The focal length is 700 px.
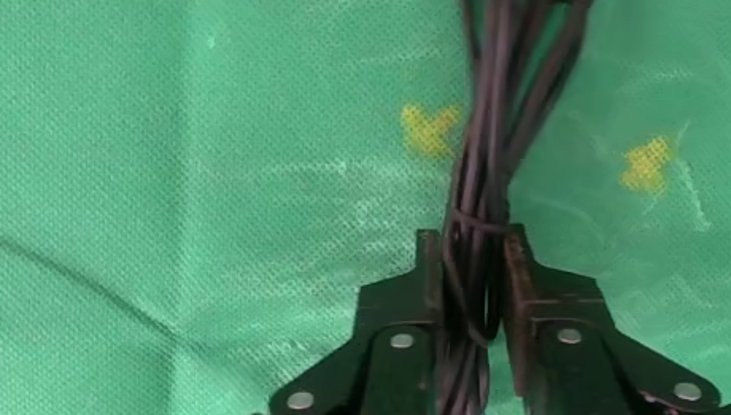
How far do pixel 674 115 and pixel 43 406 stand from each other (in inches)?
6.75

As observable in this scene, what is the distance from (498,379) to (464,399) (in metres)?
0.029

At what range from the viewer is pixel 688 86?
16.7cm

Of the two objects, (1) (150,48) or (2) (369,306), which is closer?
(2) (369,306)

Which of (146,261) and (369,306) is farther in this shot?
(146,261)

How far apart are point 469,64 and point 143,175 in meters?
0.080

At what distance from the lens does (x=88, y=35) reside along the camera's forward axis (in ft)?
0.525

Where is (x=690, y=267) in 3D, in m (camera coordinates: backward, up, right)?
(-0.175, -0.016, 0.086)

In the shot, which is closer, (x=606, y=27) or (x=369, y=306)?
(x=369, y=306)

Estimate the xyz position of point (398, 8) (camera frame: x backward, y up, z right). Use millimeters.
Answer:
(-162, 45, 8)

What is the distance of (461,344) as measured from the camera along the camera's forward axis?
0.482 ft

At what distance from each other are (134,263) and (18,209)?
28mm

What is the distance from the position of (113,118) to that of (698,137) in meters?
0.141

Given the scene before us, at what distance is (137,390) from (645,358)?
0.124 metres

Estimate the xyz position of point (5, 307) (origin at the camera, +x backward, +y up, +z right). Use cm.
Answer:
(-16.9, -2.4, -8.4)

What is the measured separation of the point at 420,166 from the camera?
168 millimetres

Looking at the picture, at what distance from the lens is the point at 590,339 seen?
0.108 meters

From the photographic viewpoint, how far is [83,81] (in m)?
0.162

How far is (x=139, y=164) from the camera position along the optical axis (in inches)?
6.50

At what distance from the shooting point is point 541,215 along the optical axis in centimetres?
17.1

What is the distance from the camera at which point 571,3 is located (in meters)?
0.159
